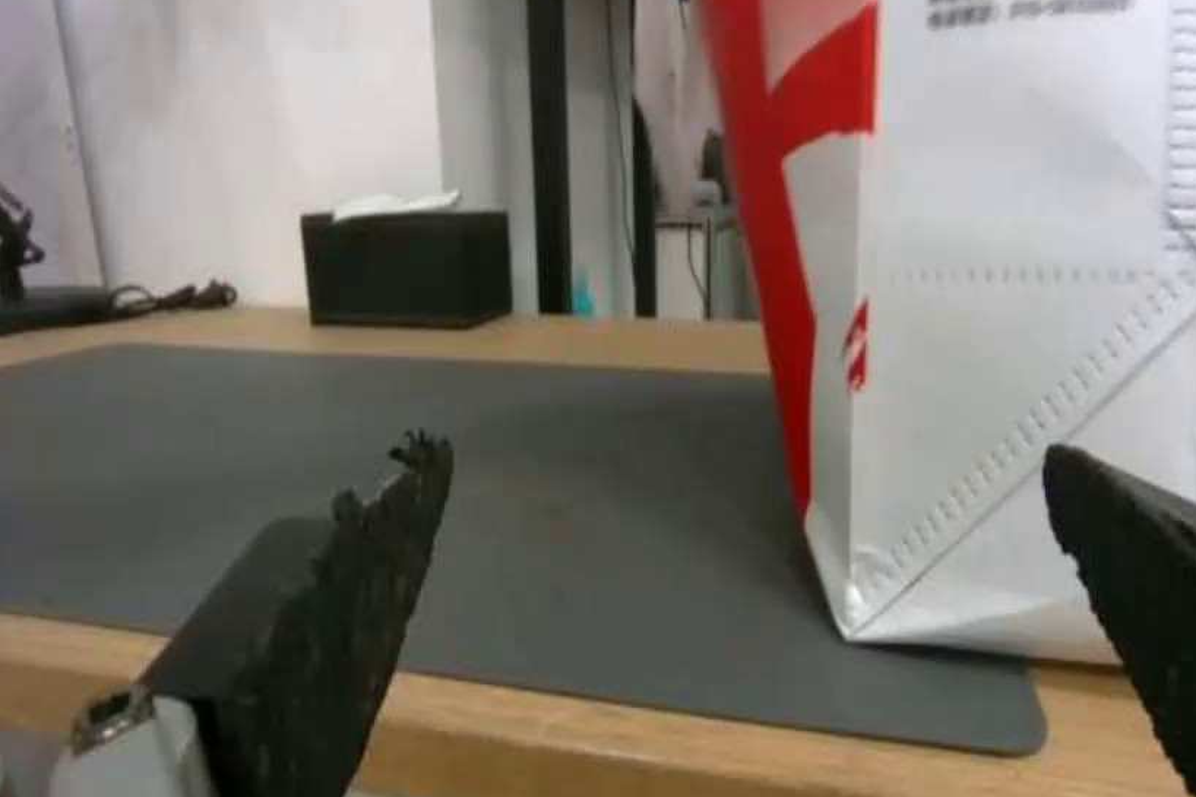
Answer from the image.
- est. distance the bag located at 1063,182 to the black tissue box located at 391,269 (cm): 73
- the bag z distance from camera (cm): 22
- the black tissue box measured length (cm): 23
